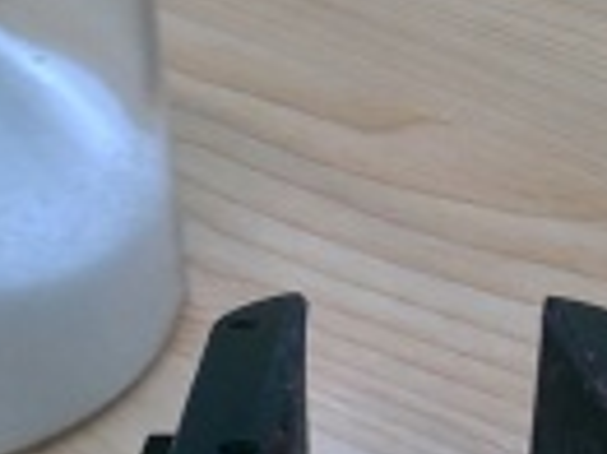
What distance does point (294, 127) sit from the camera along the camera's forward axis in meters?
0.221

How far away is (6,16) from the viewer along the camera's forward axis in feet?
0.373

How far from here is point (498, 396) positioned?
0.542 feet

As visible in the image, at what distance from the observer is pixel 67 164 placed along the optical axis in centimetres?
13.3

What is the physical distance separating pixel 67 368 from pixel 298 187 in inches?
2.82

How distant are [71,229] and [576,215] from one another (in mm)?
105

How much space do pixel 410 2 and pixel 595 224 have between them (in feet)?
0.293

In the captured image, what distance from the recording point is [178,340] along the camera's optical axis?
175mm

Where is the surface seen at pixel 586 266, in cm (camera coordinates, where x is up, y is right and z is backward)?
(-0.8, 5.3, -18.8)

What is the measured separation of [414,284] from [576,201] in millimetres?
42

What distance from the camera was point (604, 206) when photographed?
0.660 ft

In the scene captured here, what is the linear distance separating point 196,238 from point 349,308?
34mm

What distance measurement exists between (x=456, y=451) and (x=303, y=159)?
0.078 meters

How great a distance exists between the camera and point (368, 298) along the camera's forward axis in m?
0.182

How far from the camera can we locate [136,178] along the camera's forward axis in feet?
0.483

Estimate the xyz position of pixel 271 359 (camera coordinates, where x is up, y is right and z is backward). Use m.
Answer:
(-0.012, -0.003, -0.089)

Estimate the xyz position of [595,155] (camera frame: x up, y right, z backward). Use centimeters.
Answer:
(1.5, 6.2, -21.4)

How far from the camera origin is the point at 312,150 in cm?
21.5
